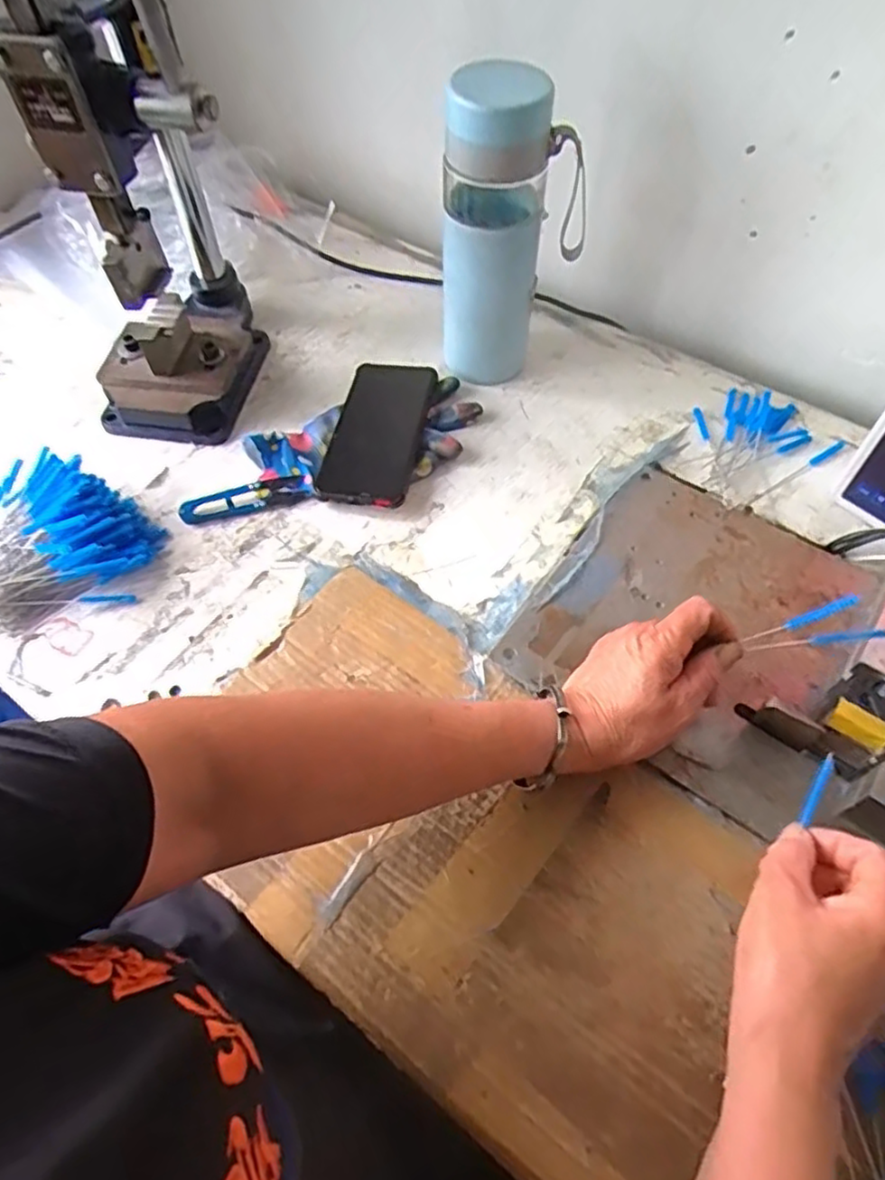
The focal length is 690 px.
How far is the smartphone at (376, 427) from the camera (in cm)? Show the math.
Edges: (396, 365), (355, 504)
Real span across the view ~ 12.5 cm
Span in pixels = sqrt((396 - 355)**2 + (504 - 365)**2) = 145 px
Distance from the camera = focal length * real span / span in pixels = 690 * 12.5 / 145 = 59.5 cm
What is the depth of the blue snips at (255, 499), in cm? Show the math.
Edges: (178, 514), (313, 483)
Real span across the view ~ 11.3 cm
Span in pixels = sqrt((313 - 178)**2 + (514 - 483)**2) = 139 px
Distance from the camera = focal length * real span / span in pixels = 690 * 11.3 / 139 = 56.1 cm
